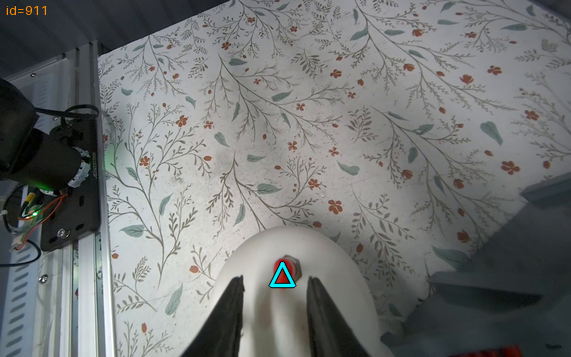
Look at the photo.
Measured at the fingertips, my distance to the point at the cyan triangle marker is 0.3 inches.
